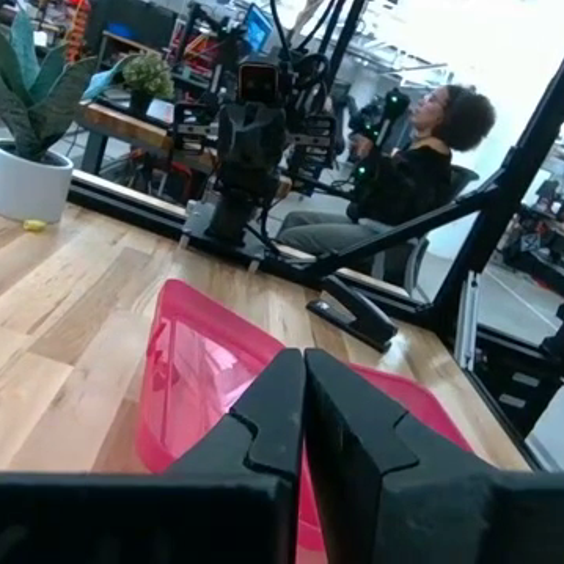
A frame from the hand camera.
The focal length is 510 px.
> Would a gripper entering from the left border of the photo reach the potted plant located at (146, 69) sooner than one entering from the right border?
yes
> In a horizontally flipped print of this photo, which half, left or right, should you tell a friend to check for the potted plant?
right
